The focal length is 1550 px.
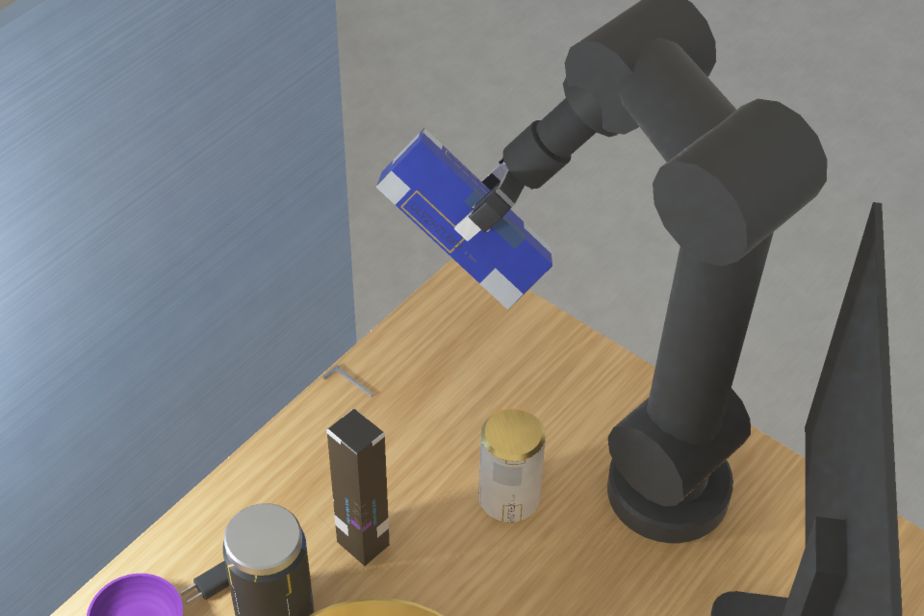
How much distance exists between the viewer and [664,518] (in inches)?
63.64

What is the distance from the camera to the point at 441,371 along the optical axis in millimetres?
1785

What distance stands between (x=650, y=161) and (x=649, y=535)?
4.721ft

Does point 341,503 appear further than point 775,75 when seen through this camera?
No

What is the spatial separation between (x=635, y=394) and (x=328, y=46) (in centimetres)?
54.3

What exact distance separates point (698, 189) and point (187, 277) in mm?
769

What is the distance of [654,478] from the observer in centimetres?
157.3

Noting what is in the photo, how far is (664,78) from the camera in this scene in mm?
1403

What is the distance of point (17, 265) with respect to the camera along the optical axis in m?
1.580

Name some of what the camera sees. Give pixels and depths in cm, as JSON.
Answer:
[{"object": "can", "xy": [511, 465], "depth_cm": 156.7}, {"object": "hex key", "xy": [348, 378], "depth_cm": 177.0}]

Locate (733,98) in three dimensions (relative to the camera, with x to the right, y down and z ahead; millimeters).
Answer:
(540, -416, 3083)

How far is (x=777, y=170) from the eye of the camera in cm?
126.8

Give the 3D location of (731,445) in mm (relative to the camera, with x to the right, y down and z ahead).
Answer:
(274, 140, 1580)

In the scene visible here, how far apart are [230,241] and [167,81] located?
291mm

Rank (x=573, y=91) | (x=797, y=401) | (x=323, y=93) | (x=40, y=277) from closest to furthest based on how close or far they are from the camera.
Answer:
(x=573, y=91) → (x=40, y=277) → (x=323, y=93) → (x=797, y=401)

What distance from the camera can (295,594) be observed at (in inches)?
58.68

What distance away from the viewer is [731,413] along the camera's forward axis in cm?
157.3
